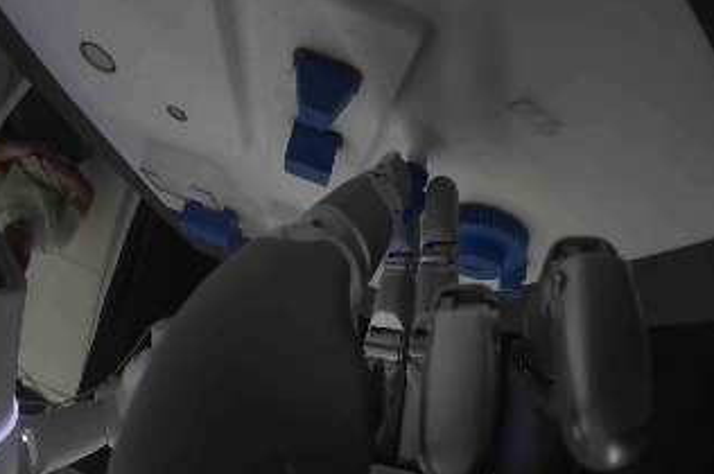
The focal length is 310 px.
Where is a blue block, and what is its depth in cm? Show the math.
Pixel: (321, 89)
Opposite edges: (306, 123), (330, 60)
Span in pixels = sqrt((330 - 306)^2 + (123 - 60)^2) = 67 px
Physical span ≈ 2.0 cm
Depth = focal length * physical span / span in pixels = 310 * 2.0 / 67 = 9.3 cm
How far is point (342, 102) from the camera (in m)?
0.097
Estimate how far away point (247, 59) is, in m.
0.115
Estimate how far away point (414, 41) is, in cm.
7.8
